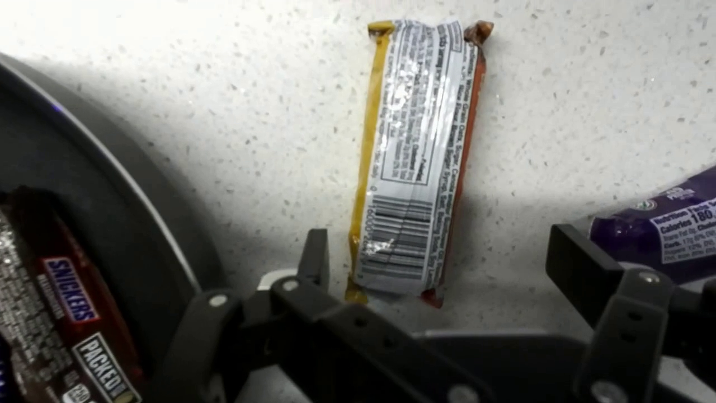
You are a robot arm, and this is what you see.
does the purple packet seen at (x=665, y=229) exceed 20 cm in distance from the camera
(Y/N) N.
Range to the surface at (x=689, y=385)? 19.9 cm.
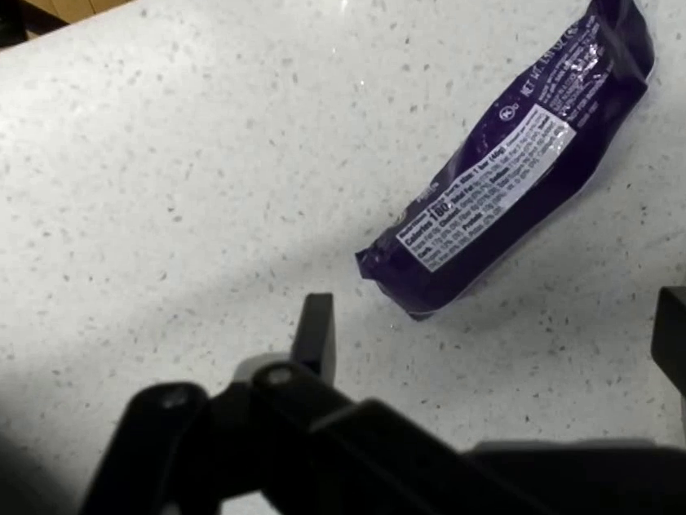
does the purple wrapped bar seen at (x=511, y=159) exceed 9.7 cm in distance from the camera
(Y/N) Y.
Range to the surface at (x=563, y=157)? 20.0 cm.
